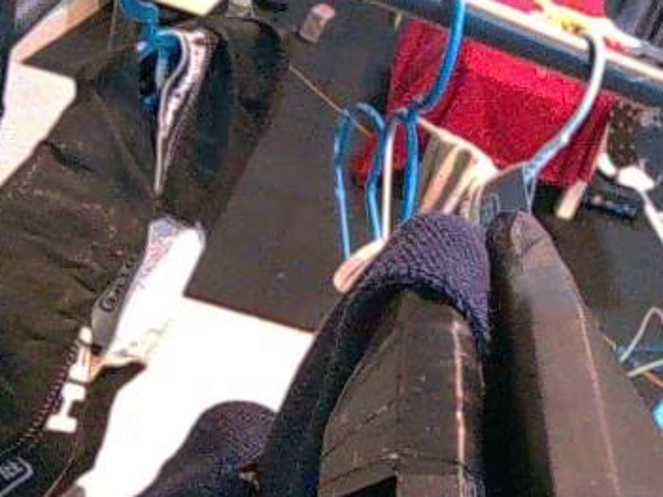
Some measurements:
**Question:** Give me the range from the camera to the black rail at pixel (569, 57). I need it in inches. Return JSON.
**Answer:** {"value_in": 13.8}

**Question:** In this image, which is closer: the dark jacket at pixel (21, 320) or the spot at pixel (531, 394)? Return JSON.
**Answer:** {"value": "spot at pixel (531, 394)"}

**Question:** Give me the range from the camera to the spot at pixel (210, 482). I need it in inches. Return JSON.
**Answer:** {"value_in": 4.4}

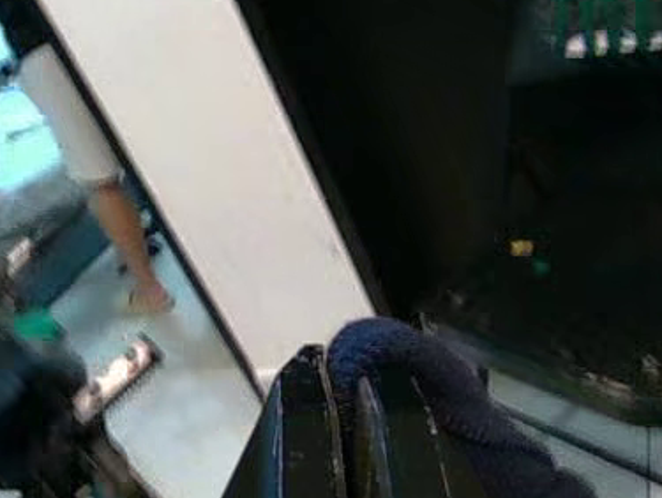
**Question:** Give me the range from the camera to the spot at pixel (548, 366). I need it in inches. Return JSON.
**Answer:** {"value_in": 29.2}

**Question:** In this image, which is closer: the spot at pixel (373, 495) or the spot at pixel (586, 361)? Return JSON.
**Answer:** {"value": "spot at pixel (373, 495)"}

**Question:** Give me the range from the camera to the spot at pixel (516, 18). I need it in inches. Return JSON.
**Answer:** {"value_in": 33.8}

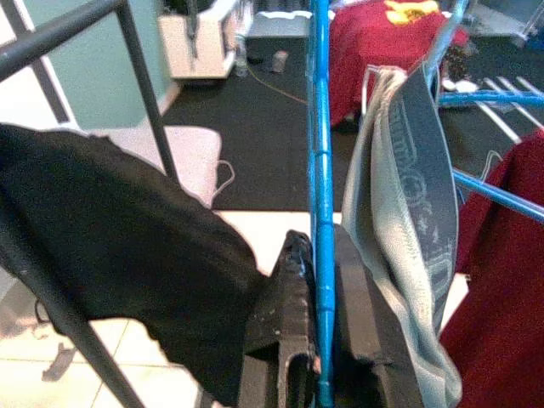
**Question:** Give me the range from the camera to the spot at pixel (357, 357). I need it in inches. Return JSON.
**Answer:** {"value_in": 2.4}

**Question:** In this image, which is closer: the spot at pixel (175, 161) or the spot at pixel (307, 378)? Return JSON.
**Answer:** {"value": "spot at pixel (307, 378)"}

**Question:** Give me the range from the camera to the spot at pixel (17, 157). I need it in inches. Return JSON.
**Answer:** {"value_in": 7.5}

